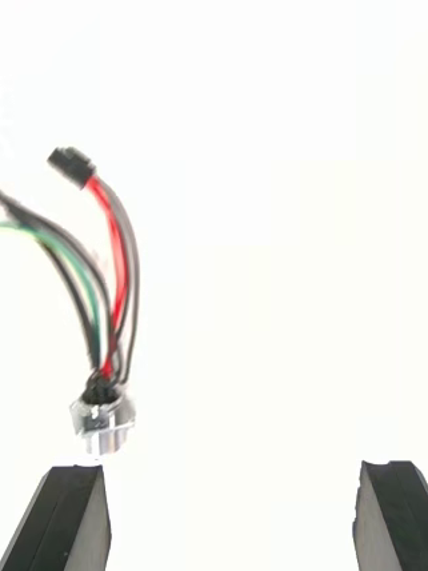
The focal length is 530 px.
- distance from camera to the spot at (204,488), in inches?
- 12.6 inches.
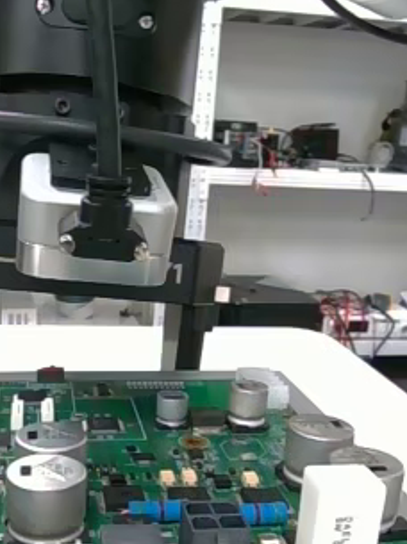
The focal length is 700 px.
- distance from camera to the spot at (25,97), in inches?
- 9.6 inches.
